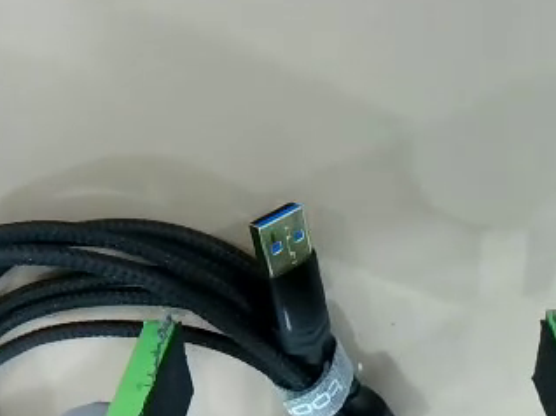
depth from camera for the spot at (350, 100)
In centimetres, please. approx. 13.2 cm
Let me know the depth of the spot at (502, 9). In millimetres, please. approx. 123 mm
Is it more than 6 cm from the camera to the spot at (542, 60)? yes
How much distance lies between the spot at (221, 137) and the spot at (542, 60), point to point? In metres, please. approx. 0.073 m
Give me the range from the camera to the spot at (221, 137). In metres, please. approx. 0.135 m
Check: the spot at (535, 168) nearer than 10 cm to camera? no
